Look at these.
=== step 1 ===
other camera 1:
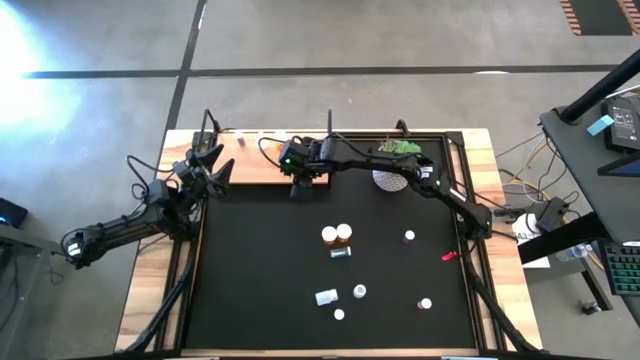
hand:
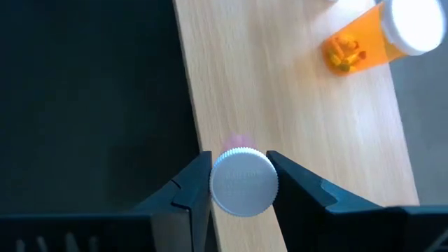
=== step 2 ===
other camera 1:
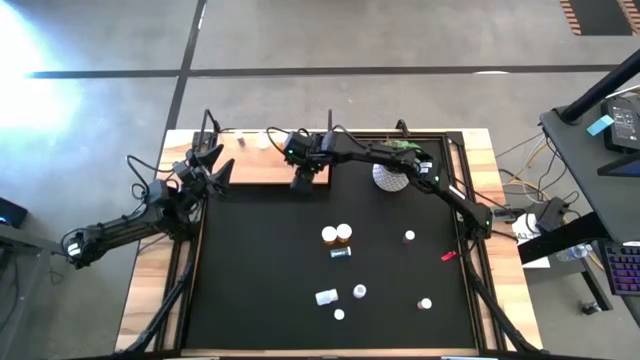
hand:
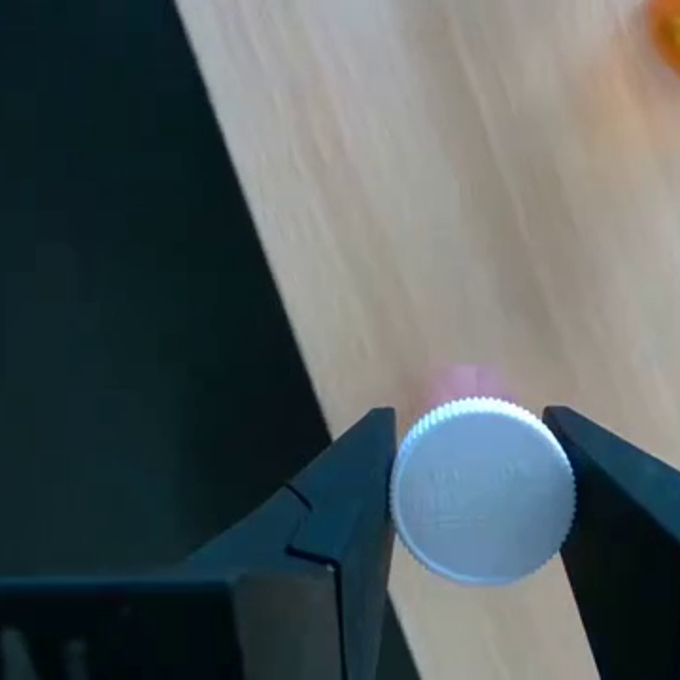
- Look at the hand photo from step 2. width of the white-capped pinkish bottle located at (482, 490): 27 mm
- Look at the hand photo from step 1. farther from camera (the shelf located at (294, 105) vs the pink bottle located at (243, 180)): The shelf
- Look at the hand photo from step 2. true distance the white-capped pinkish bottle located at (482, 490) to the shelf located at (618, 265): 102 mm
